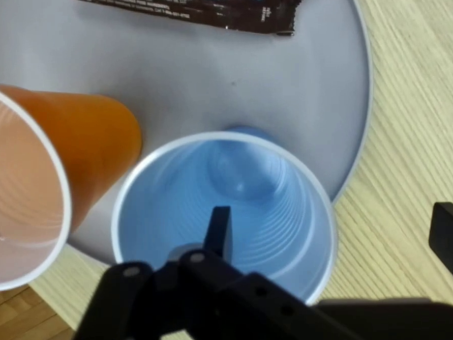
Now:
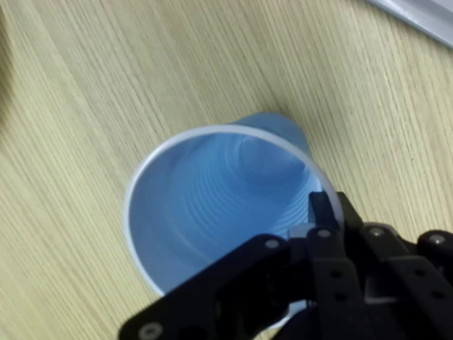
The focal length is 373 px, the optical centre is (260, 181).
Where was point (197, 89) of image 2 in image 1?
out of view
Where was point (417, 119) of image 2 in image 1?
out of view
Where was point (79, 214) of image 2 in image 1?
out of view
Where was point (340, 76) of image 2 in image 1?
out of view
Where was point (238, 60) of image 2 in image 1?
out of view
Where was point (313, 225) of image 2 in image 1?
on the gripper
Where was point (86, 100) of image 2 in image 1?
out of view
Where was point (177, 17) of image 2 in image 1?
out of view
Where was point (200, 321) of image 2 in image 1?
on the gripper
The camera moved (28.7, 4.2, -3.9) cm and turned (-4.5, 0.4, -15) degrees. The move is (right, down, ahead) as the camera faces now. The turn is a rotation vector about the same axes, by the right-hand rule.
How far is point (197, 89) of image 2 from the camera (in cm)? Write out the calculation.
Same point in image 1: out of view, so can't triangulate
Estimated depth: about 27.6 cm
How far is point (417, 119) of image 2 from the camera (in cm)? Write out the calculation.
Same point in image 1: out of view, so can't triangulate
Estimated depth: about 26.3 cm
